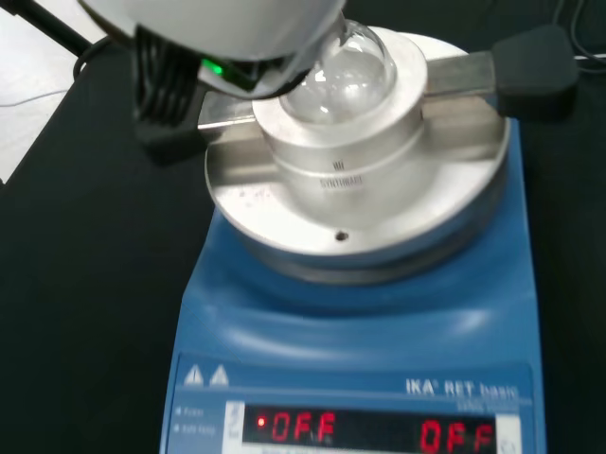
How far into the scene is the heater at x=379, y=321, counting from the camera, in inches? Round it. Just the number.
11
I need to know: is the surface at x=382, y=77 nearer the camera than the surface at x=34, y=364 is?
yes
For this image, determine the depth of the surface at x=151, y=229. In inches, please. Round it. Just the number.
15
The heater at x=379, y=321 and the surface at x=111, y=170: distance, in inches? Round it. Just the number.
10
